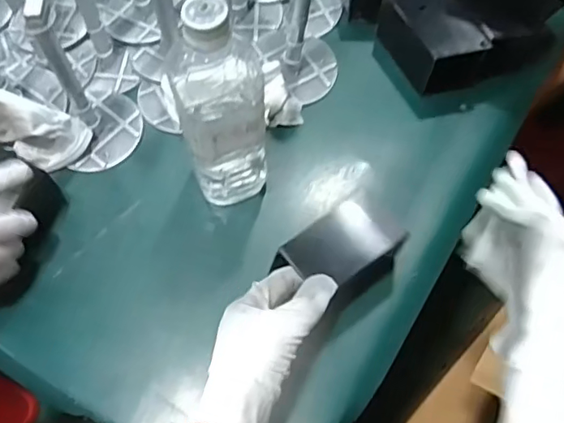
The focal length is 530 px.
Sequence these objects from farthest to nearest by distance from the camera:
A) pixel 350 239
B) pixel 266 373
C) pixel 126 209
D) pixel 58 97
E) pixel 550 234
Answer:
pixel 58 97
pixel 126 209
pixel 350 239
pixel 266 373
pixel 550 234

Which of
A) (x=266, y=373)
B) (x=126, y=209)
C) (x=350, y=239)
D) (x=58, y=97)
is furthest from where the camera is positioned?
(x=58, y=97)

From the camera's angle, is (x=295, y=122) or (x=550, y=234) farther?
(x=295, y=122)

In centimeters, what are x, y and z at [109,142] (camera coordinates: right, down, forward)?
(-17.1, -6.7, 53.0)

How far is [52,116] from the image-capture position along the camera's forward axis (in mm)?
502

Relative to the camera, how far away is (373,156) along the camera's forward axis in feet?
1.77

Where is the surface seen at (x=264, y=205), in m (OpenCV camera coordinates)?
(-0.017, -0.005, 0.502)

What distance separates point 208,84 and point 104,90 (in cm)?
17.9

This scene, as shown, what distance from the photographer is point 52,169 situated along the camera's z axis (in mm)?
509

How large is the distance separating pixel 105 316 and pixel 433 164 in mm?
340

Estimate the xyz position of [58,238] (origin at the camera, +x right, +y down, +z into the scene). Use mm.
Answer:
(-209, 26, 487)

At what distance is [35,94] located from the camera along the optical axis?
21.53 inches

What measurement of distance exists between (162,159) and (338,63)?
0.21m

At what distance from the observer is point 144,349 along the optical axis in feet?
1.48

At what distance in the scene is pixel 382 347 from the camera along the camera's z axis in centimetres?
45.1

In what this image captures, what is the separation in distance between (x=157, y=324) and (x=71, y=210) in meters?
0.14

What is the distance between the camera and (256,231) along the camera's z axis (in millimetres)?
491

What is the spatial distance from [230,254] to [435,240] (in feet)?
0.62

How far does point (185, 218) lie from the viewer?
0.50 meters

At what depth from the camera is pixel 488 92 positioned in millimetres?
560

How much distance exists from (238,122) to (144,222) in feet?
0.50

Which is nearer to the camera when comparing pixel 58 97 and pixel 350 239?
pixel 350 239

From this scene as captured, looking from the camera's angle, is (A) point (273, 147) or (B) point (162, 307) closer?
(B) point (162, 307)
